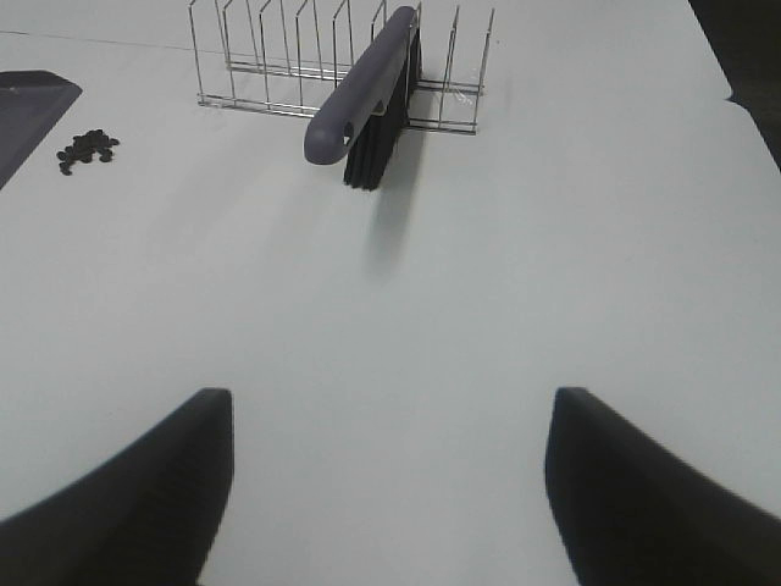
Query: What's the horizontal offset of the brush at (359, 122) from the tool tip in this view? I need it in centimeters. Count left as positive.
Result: +1.5
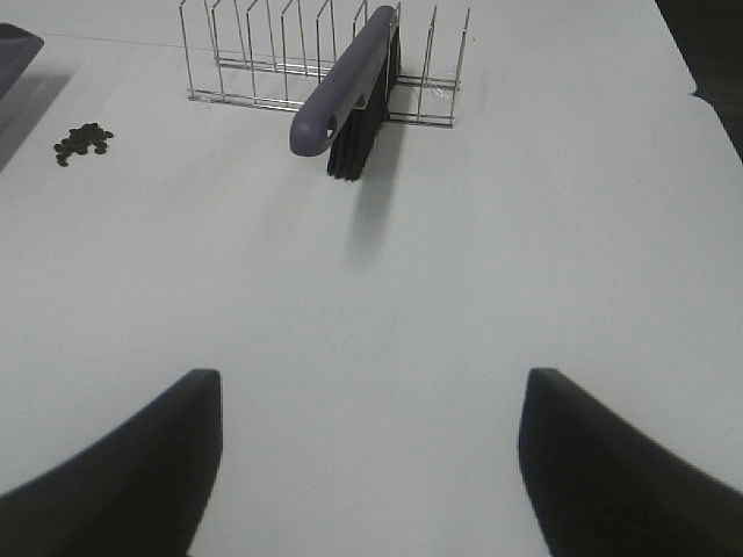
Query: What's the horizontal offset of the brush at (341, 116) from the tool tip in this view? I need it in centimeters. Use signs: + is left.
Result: +1.5
